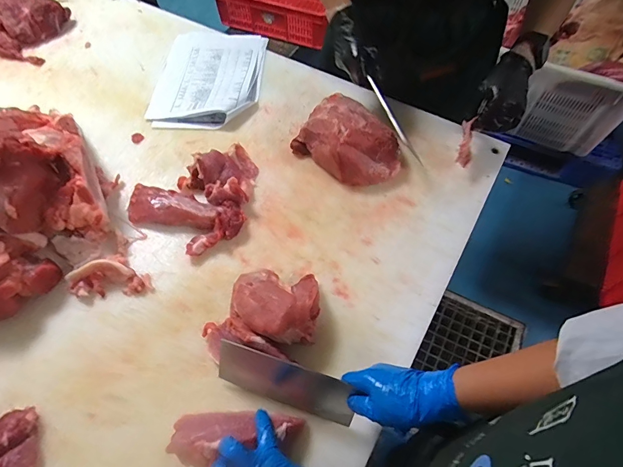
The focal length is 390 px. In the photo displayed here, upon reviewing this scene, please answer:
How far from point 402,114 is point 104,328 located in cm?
66.5

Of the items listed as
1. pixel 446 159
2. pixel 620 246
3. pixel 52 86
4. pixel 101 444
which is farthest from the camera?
pixel 620 246

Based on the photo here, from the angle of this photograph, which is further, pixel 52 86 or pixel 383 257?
pixel 52 86

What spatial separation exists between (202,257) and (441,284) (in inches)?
15.27

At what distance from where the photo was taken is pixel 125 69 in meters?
0.848

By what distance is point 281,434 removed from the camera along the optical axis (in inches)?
18.62

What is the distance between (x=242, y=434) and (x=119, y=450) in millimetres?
169

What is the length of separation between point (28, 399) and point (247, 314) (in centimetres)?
31.8

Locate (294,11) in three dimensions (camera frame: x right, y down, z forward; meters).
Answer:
(-0.069, -0.924, 1.606)

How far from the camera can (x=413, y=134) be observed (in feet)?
2.533

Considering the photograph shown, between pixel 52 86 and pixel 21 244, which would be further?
pixel 52 86

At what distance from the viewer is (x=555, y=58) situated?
1.177 meters

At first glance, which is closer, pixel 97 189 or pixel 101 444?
pixel 101 444

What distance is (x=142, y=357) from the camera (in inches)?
21.78

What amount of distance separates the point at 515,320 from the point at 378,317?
0.930 metres

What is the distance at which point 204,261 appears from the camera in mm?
631

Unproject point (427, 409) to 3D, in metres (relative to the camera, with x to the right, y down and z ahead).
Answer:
(0.122, 0.186, 0.406)

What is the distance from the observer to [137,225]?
0.662 m

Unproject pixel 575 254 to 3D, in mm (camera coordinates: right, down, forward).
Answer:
(895, 71, 1306)

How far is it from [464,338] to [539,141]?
2.447ft

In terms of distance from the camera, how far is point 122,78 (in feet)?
2.742

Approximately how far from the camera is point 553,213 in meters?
1.392

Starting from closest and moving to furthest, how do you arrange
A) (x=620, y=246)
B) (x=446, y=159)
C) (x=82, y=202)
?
(x=82, y=202), (x=446, y=159), (x=620, y=246)
